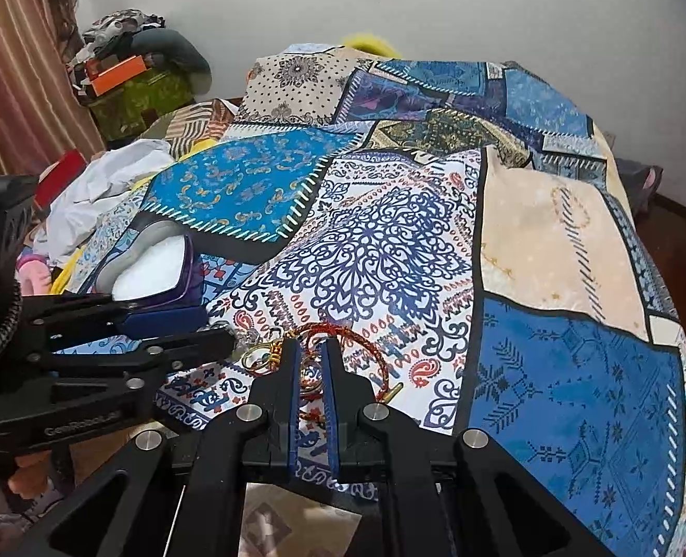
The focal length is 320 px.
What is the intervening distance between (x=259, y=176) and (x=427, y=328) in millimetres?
257

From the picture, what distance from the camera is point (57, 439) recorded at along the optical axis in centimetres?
6.9

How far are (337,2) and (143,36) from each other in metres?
0.946

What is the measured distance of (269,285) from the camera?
0.648ft

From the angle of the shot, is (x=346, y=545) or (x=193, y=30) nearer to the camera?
(x=346, y=545)

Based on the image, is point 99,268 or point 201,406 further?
point 99,268

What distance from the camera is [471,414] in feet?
0.453

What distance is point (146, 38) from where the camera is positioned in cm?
100.7

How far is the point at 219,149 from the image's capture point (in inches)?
14.91

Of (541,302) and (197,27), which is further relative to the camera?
(197,27)

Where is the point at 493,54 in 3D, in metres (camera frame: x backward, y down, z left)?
(-1.022, -0.943, -0.683)

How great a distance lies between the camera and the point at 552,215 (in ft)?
0.831

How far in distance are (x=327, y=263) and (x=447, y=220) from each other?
0.315 feet

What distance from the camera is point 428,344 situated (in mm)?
167

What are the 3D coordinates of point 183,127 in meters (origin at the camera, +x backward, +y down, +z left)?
(-0.948, -0.539, 0.552)

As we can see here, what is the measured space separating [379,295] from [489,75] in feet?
2.375

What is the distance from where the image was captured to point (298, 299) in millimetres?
191

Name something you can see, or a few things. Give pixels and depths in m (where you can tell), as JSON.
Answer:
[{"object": "tin", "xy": [158, 264], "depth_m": 0.247}, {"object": "patchwork bedspread", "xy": [284, 531], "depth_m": 0.095}, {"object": "bracelet", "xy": [351, 344]}]
